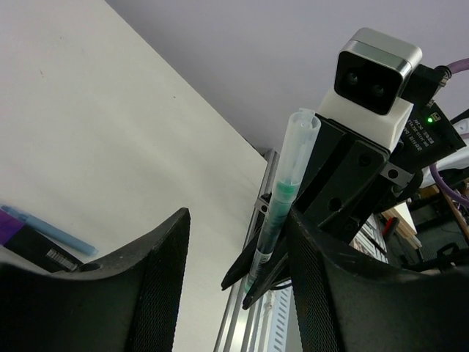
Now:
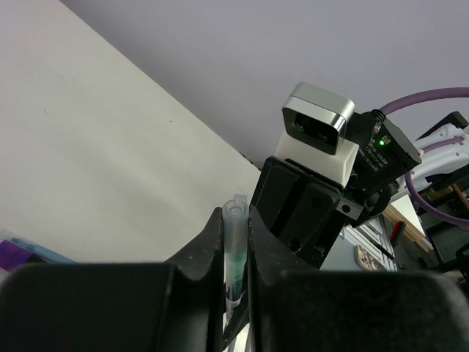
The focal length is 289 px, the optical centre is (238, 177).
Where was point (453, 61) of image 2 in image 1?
out of view
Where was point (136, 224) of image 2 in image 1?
[137, 201]
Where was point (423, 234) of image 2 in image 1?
[414, 231]
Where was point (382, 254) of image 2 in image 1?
[375, 249]
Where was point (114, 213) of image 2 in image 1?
[114, 187]
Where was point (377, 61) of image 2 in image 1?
hidden
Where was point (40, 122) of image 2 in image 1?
[36, 82]
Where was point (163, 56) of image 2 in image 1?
[170, 28]
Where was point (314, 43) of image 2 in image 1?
[330, 25]
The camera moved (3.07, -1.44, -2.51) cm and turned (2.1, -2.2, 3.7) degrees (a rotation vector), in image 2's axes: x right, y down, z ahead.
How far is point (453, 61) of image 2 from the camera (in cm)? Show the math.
Match in image 1: out of view, so can't triangulate
Depth ~ 58.6 cm
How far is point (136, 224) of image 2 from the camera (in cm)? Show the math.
Match in image 1: (137, 201)
Lens distortion: small
Without the rotation = (137, 201) rotated by (-2.1, 2.2, -3.7) degrees = (151, 217)
Disparity in x = 151 - 136 = 15 px
Pixels from centre = 151 - 238 = -87 px
Depth = (focal length * move right - pixels from centre * move ahead) / disparity = (289 * 3.07 - (-87) * (-2.51)) / 15 = (887.23 - 218.37) / 15 = 668.86 / 15 = 44.6 cm
